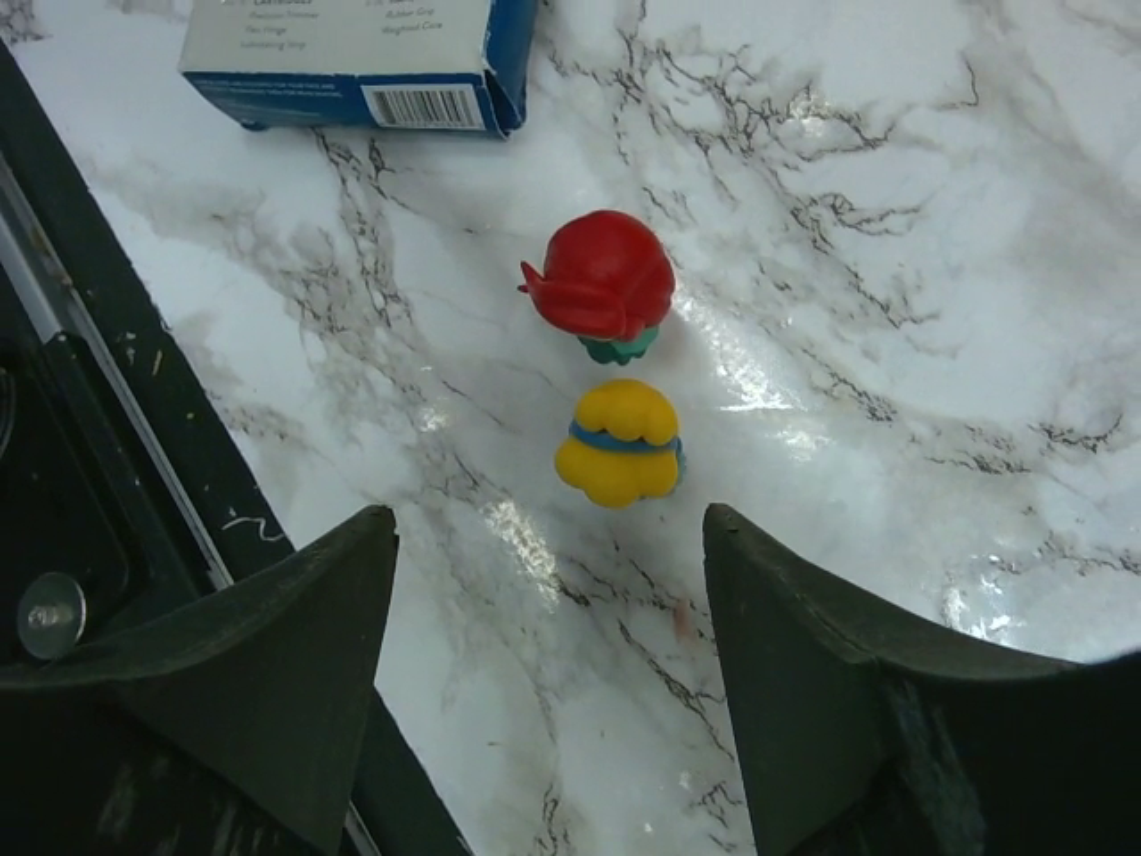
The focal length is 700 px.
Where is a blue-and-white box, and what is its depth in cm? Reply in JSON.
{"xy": [389, 63], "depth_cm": 21.7}
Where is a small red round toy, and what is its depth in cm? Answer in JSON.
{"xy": [603, 286], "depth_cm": 16.9}
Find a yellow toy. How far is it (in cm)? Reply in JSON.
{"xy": [619, 455], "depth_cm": 16.2}
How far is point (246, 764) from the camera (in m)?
0.081
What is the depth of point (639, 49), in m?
0.230
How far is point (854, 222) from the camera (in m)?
0.204
